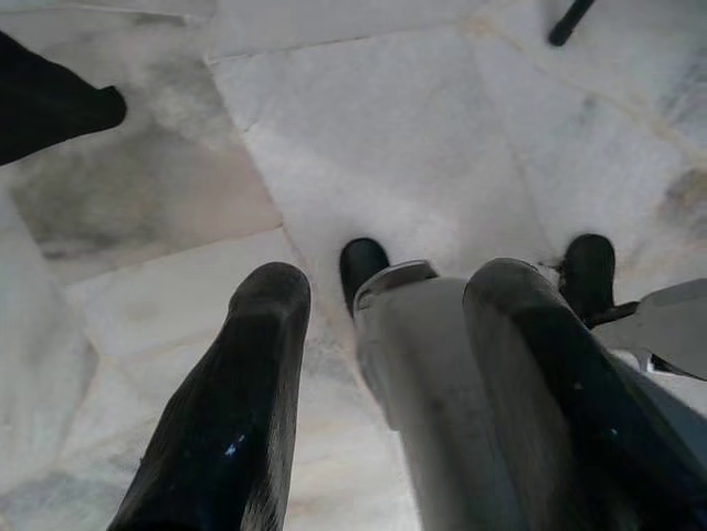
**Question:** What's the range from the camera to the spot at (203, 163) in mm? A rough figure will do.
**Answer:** 581

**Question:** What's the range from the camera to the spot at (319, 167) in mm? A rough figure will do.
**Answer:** 581

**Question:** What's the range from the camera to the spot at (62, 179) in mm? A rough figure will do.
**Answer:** 583

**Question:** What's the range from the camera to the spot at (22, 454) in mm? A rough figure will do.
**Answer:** 628

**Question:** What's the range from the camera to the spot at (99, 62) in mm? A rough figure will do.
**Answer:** 570

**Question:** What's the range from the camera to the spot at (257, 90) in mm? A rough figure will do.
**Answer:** 572

